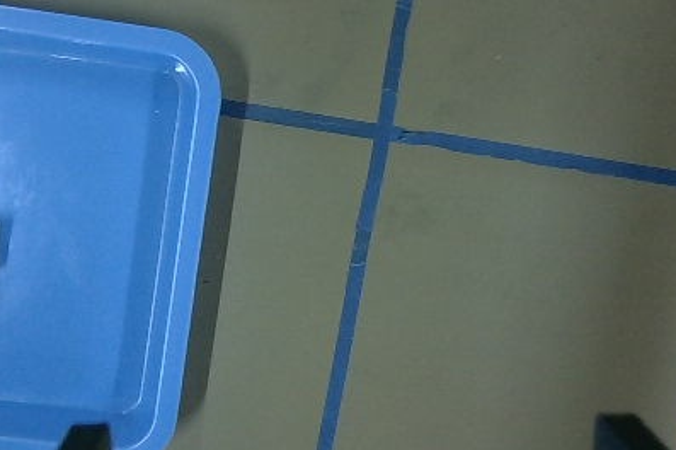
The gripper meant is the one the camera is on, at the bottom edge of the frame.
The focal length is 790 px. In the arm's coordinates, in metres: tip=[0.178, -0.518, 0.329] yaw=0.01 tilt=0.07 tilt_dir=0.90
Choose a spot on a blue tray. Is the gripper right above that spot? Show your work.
Blue tray: pixel (60, 128)
Spot straight below the gripper: (289, 221)
Error right in the picture: about -0.136 m
Error up in the picture: about 0.061 m
Picture right, in the arm's axes = (cos(yaw), sin(yaw)) = (cos(0.01), sin(0.01)) = (1.000, 0.010)
Picture up, in the arm's axes = (-sin(yaw), cos(yaw)) = (-0.010, 1.000)
Move = error right * picture right + error up * picture up = -0.136 * (1.000, 0.010) + 0.061 * (-0.010, 1.000) = (-0.137, 0.060) m
New position = tip + move = (0.178, -0.518) + (-0.137, 0.060) = (0.041, -0.458) m
Distance to move = sqrt((-0.137)^2 + 0.060^2) = 0.150 m
Lined up (within 0.02 m)? 0.150 >= 0.02, so no
